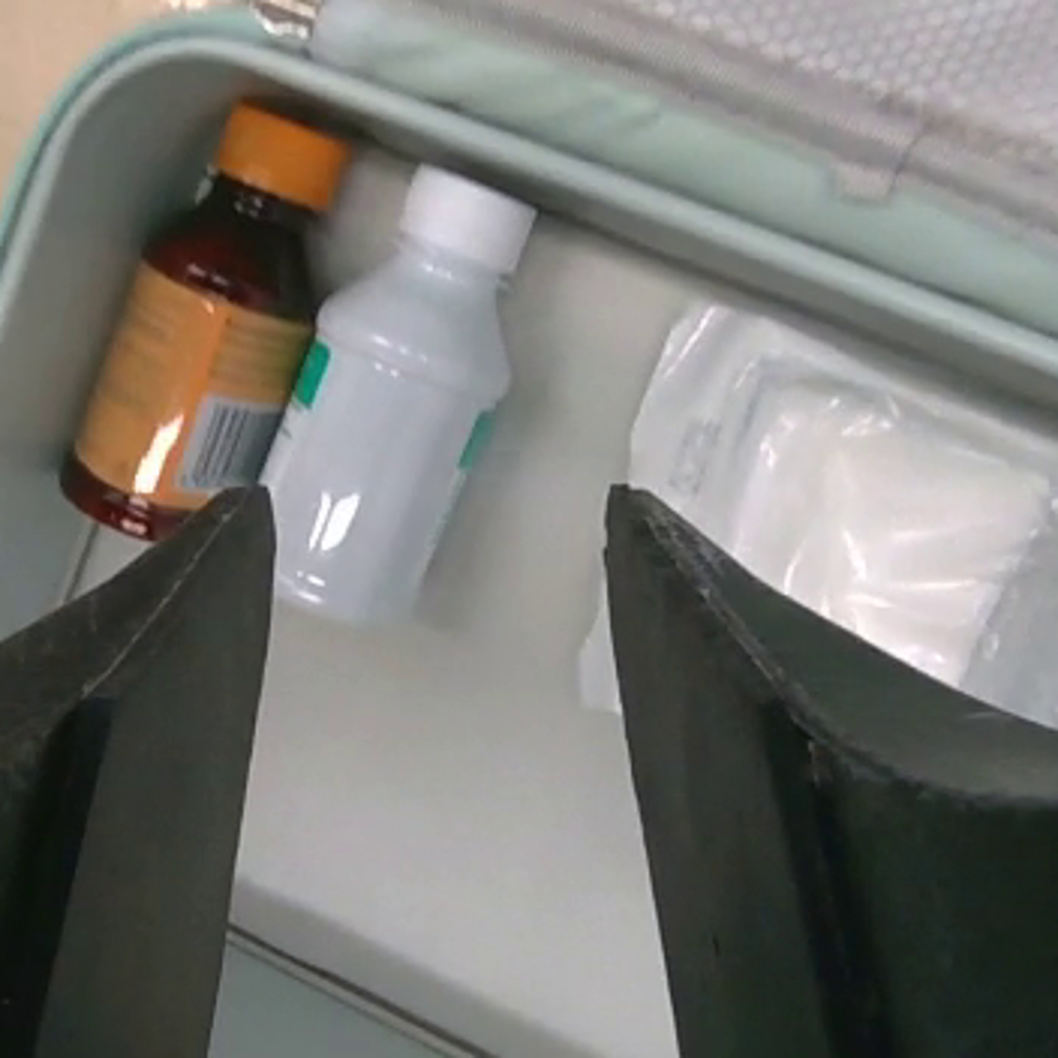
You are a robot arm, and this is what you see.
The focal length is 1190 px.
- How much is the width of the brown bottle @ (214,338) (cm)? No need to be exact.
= 4
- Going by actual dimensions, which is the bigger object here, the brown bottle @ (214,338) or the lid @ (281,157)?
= brown bottle
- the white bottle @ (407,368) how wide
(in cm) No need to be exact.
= 4
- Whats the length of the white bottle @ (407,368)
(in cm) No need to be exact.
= 10
